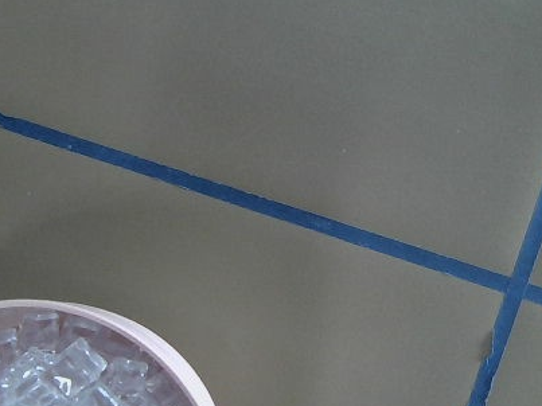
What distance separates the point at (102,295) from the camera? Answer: ~401 millimetres
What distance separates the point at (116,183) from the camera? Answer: ~400 millimetres
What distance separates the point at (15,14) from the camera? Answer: ~410 millimetres
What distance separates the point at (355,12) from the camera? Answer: ~379 millimetres
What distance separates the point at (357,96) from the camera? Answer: ~379 millimetres
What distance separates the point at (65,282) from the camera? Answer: ~405 millimetres
